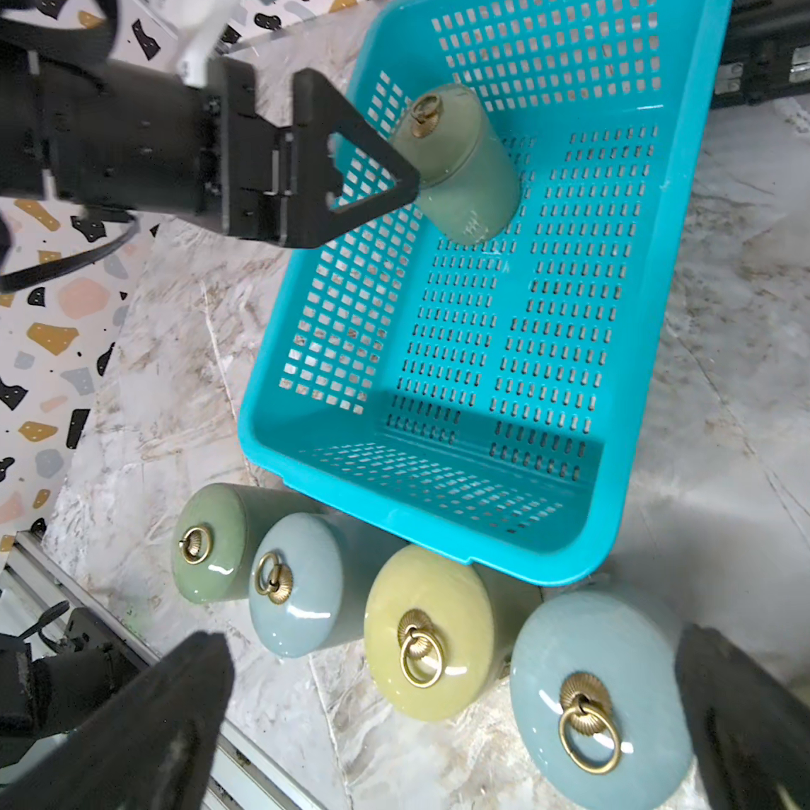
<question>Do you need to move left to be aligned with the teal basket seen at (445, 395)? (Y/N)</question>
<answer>Y</answer>
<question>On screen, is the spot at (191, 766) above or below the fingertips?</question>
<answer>In the camera image, the spot at (191, 766) is below the fingertips.</answer>
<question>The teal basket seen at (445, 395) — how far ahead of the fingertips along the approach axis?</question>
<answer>I'd say 27.4 cm.</answer>
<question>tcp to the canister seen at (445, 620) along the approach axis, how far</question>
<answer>10.2 cm in the pointing direction.</answer>
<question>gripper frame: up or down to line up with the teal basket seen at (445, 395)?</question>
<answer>Move the gripper down.</answer>
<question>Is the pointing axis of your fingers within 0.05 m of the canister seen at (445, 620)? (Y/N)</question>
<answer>N</answer>
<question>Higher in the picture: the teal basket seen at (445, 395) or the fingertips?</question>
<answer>In the picture, the teal basket seen at (445, 395) appears higher than the fingertips.</answer>
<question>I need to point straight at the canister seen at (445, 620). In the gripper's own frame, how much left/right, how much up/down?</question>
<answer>The gripper should go 0.7 cm to the left and 11.9 cm down.</answer>
